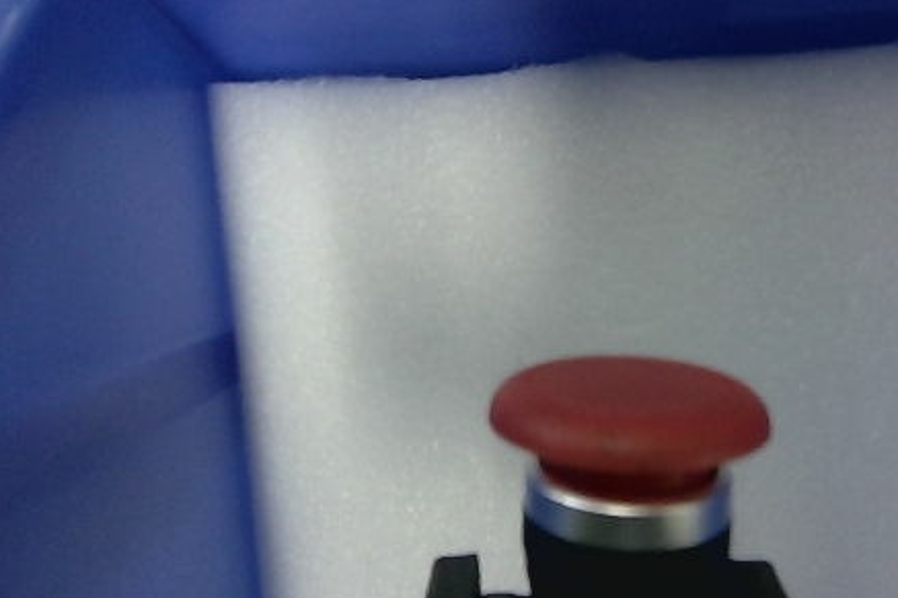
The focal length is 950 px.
Edge to edge, how wide is the red-capped button, in centimeters? -> 4.3 cm
